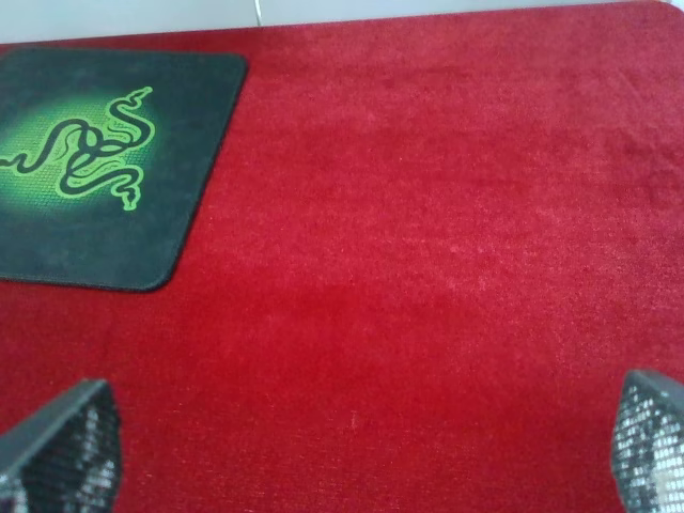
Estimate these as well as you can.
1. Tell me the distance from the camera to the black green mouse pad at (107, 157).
54cm
